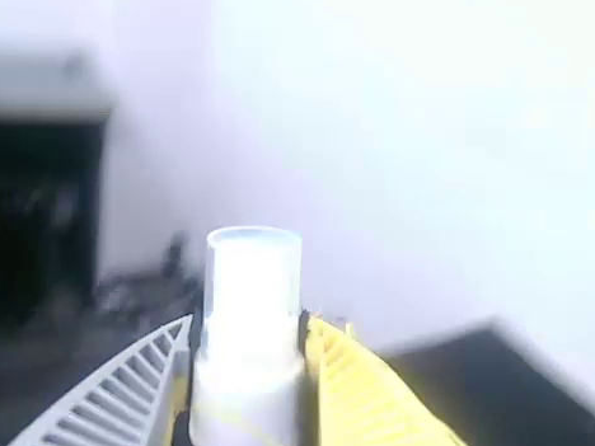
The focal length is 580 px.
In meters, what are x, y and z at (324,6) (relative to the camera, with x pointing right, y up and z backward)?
(0.050, 0.400, -1.077)

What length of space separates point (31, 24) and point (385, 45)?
1129 millimetres

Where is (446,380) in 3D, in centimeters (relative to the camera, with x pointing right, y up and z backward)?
(18.6, -19.7, -73.5)

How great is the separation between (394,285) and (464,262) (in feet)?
0.527

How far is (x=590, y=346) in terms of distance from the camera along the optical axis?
2.425ft

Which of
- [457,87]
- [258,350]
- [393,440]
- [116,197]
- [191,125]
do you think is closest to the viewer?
[393,440]

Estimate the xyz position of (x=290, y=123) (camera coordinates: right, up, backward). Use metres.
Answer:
(-0.015, 0.207, -1.208)

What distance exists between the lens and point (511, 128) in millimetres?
795

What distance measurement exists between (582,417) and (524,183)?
297mm

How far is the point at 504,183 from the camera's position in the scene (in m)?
0.816

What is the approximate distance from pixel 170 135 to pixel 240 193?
37.1 cm

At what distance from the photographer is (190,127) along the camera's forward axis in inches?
62.00

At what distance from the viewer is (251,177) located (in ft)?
4.476

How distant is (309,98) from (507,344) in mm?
593

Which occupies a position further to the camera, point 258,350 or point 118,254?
point 118,254

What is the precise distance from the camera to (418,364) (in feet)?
2.480

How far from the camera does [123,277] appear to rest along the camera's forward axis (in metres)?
1.955

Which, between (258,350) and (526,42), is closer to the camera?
(258,350)

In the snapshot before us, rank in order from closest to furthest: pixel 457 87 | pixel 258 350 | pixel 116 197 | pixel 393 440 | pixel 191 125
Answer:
1. pixel 393 440
2. pixel 258 350
3. pixel 457 87
4. pixel 191 125
5. pixel 116 197

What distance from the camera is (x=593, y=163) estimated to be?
71.3 centimetres

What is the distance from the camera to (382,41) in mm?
970

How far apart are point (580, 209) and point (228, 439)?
0.714m

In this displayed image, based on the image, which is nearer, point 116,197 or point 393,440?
point 393,440
